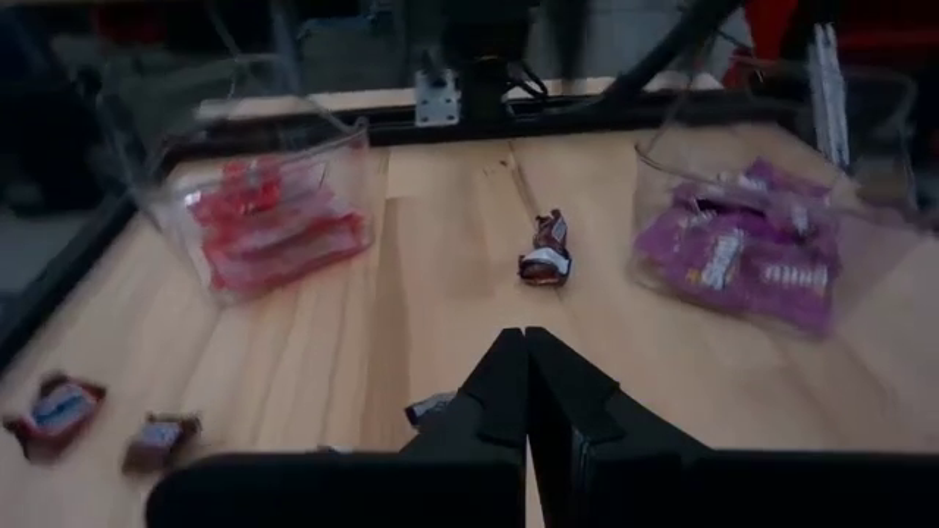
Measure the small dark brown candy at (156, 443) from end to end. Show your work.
Actual size ≈ 3.9 cm
Edges: (133, 472), (180, 415)
Size in the image = √((180 - 133)² + (472 - 415)²) = 74 px
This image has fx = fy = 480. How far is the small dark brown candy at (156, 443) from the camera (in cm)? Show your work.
Depth = focal length × actual size / size in the image = 480 × 3.9 / 74 = 25.3 cm
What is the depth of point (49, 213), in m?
2.000
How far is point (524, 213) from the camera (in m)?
0.447
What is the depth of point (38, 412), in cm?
27.2
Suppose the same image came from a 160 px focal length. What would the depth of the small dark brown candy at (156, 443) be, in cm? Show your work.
Depth = focal length × actual size / size in the image = 160 × 3.9 / 74 = 8.4 cm
